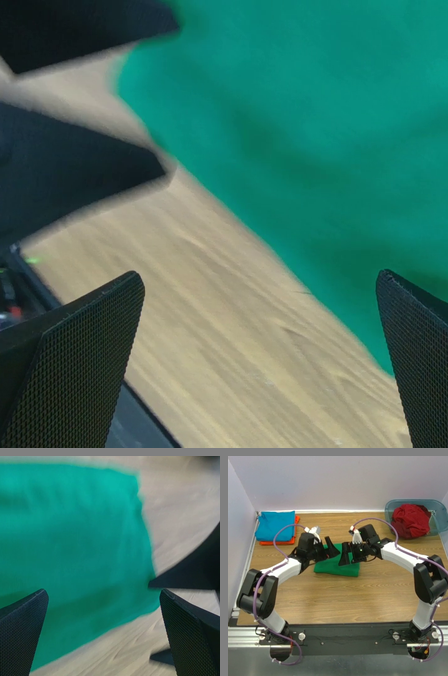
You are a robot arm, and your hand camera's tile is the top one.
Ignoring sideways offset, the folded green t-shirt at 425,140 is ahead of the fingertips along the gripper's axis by 7.3 cm.
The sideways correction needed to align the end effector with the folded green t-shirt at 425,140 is 7.7 cm right.
